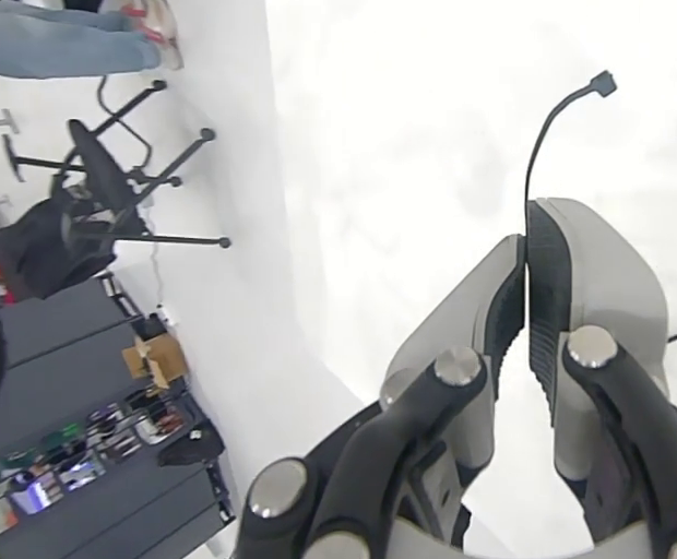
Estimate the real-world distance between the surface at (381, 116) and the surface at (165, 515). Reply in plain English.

From the surface at (381, 116) to the surface at (165, 515) it is 18.8ft.

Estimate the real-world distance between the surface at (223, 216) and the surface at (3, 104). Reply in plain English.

From the surface at (223, 216) to the surface at (3, 104) it is 8.8ft.

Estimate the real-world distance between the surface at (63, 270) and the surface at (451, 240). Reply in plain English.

From the surface at (63, 270) to the surface at (451, 240) it is 8.8ft.

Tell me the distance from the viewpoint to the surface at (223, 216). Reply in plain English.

The distance from the camera to the surface at (223, 216) is 9.0ft.

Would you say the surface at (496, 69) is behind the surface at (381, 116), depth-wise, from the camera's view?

no

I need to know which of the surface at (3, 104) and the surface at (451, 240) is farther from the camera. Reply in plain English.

Of the surface at (3, 104) and the surface at (451, 240), the more distant from the viewpoint is the surface at (3, 104).

